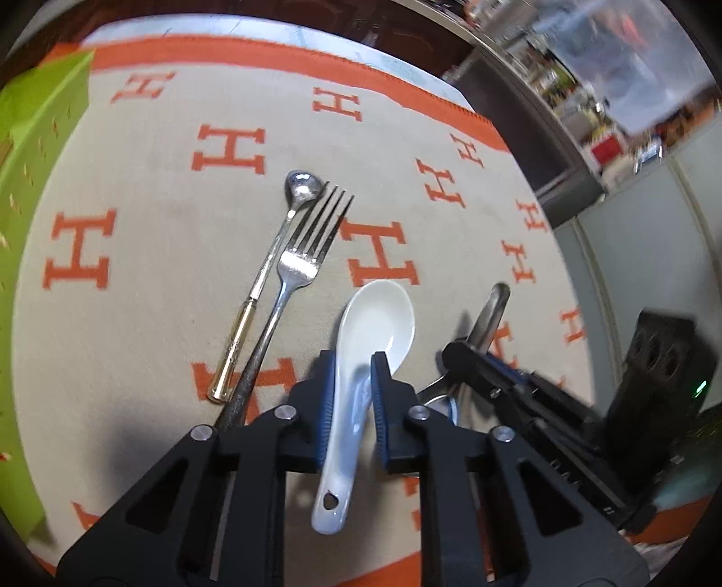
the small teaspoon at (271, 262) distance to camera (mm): 129
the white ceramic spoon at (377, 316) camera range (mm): 139
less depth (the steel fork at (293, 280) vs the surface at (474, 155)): steel fork at (293, 280)
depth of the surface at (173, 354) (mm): 95
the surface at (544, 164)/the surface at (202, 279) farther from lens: surface at (544, 164)
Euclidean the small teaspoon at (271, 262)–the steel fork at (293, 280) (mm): 14
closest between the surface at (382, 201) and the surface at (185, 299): surface at (185, 299)
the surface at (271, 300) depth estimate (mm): 123
